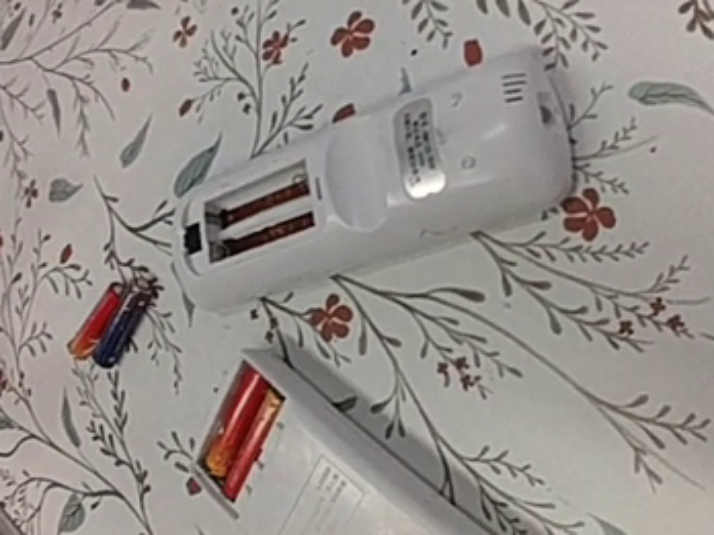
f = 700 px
### What depth does the camera see the spot at [585, 113] at? Answer in a sentence.
The scene depth at the spot at [585, 113] is 18.1cm.

### Is the spot at [702, 195] less than 40cm from the camera?
yes

### the spot at [140, 326] further than 50cm from cam
no

### whether the spot at [236, 11] is farther from the viewer than the spot at [427, 415]
yes

